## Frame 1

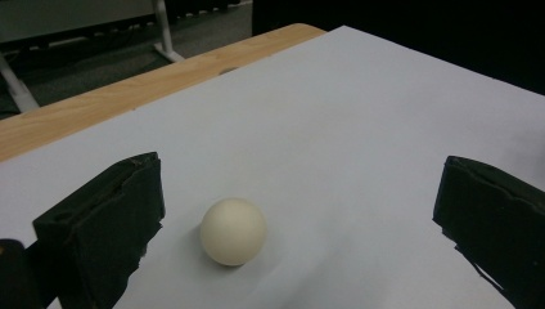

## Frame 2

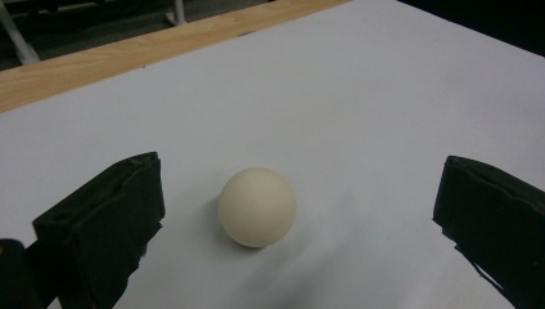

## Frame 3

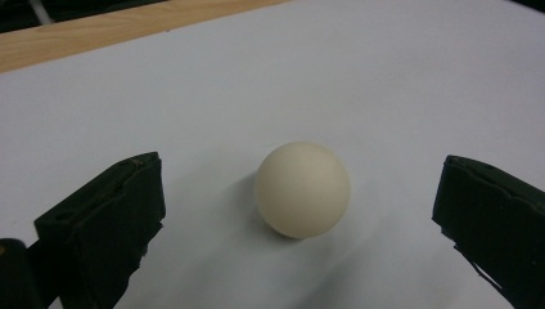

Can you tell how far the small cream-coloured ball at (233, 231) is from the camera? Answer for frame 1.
Maybe 15.5 cm.

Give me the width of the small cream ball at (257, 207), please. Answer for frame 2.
3.8 cm, roughly.

